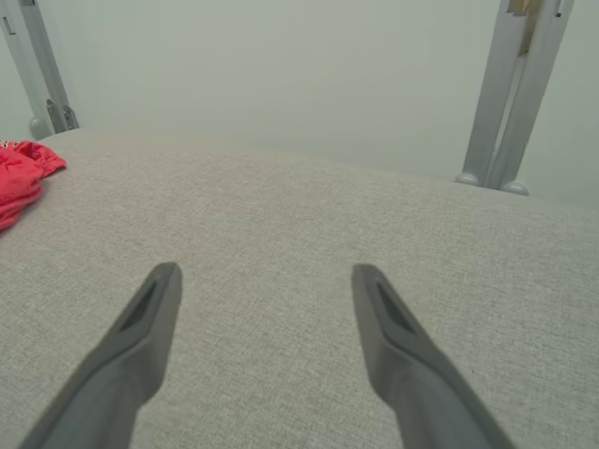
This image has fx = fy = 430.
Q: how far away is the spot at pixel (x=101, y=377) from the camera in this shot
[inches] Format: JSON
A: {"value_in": 2.7}
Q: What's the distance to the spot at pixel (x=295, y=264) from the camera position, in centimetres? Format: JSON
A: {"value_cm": 29.8}
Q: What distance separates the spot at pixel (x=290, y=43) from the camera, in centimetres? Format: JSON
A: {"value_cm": 71.9}
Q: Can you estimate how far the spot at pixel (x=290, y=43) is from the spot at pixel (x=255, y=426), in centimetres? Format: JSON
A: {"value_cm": 65.3}
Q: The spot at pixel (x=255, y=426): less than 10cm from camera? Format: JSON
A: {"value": false}
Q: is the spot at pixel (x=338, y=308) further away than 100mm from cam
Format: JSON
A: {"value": true}
